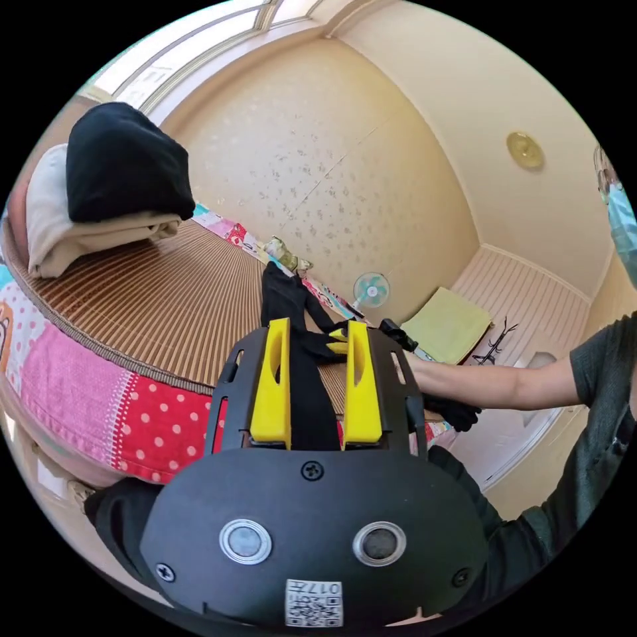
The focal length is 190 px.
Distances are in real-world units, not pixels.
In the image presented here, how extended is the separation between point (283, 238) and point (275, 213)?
0.29 metres

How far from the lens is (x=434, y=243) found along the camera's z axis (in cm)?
251.1

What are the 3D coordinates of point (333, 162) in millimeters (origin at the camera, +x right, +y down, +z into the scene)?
(127, -1787, 1598)

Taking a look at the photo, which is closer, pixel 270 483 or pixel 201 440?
pixel 270 483

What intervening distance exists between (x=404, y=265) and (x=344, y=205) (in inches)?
50.29

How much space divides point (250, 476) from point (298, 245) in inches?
86.24

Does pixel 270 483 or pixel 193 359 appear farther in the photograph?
pixel 193 359

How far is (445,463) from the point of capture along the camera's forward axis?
48.9cm

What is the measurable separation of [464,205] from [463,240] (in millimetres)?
657

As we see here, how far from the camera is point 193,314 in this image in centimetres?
31.6

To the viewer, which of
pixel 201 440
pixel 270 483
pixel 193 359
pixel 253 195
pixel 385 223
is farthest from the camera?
pixel 385 223

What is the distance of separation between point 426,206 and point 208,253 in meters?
2.84

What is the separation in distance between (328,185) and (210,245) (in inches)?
66.12

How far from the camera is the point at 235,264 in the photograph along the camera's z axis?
73.2 centimetres

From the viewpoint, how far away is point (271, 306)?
1.942ft

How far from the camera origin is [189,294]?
351 mm

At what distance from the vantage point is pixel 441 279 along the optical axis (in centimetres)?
296.0

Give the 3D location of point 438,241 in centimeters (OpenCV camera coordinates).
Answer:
(188.9, -135.6, 250.7)

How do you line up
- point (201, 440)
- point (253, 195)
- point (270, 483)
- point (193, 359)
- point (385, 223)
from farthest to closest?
1. point (385, 223)
2. point (253, 195)
3. point (193, 359)
4. point (201, 440)
5. point (270, 483)

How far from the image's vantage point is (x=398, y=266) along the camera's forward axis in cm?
255.9

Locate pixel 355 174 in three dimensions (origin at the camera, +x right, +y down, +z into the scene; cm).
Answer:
(38.4, -173.1, 172.3)

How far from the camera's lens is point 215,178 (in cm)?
134.8

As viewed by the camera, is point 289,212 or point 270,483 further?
point 289,212
